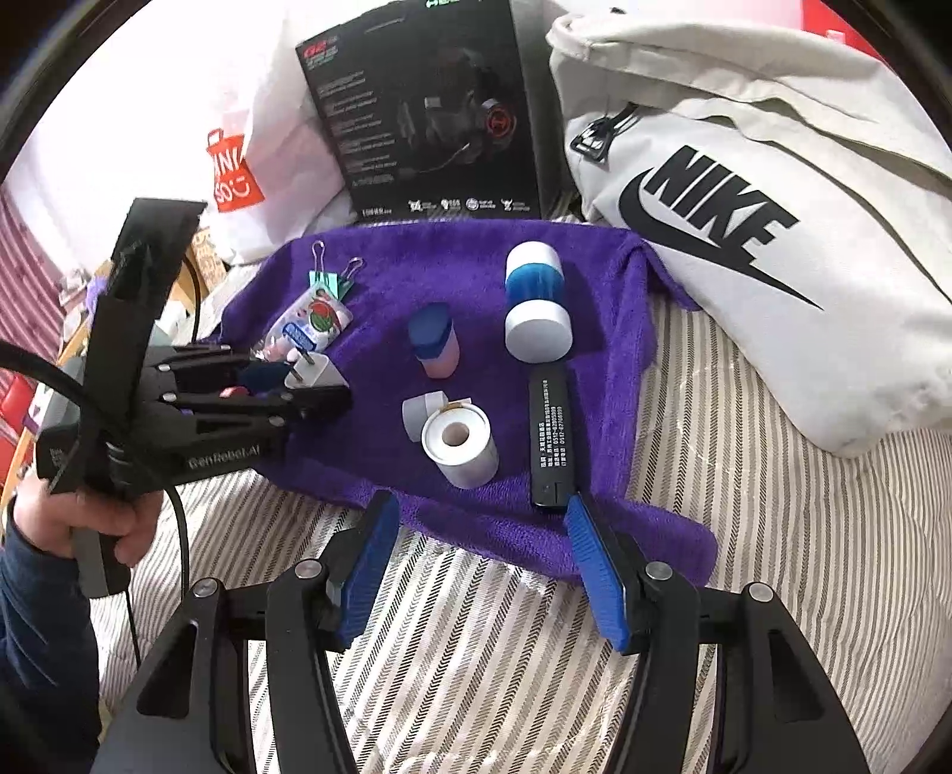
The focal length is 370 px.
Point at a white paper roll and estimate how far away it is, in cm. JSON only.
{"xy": [457, 436], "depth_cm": 16.0}
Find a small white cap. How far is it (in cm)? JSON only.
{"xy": [536, 326], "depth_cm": 17.9}
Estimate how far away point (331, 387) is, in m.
0.195
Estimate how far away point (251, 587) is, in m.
0.068
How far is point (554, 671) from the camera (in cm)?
12.0
